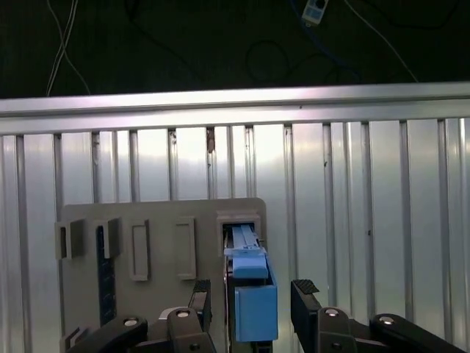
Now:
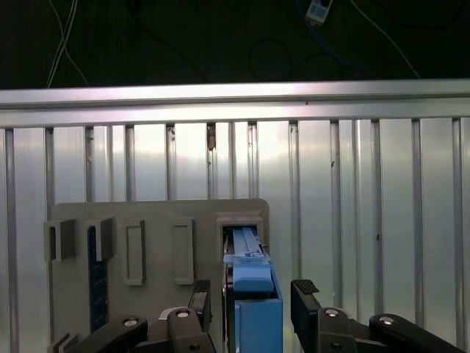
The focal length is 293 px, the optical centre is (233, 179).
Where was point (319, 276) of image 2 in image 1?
[315, 271]
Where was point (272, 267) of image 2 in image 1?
[267, 258]
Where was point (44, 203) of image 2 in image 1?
[53, 205]
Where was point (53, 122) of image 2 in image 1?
[61, 128]
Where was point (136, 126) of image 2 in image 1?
[139, 131]
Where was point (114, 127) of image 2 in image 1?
[118, 132]
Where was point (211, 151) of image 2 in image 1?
[210, 153]
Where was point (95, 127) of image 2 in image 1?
[101, 132]
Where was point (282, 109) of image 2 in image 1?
[277, 113]
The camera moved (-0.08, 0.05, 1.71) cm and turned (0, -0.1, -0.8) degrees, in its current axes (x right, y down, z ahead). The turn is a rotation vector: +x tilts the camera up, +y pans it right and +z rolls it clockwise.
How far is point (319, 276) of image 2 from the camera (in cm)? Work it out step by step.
Match in image 1: (315, 271)
Lens distortion: small
Corrected for the turn = (315, 271) rotated by (0, 0.1, 0.8) degrees = (314, 272)
Disparity in x = 314 - 319 = -5 px, too small to triangulate
Depth ~ 28.3 cm
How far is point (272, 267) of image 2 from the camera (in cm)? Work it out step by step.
Match in image 1: (267, 258)
Lens distortion: small
Corrected for the turn = (267, 258) rotated by (0, 0.1, 0.8) degrees = (266, 258)
Disparity in y = 258 - 267 = -9 px, too small to triangulate
Depth ~ 14.1 cm
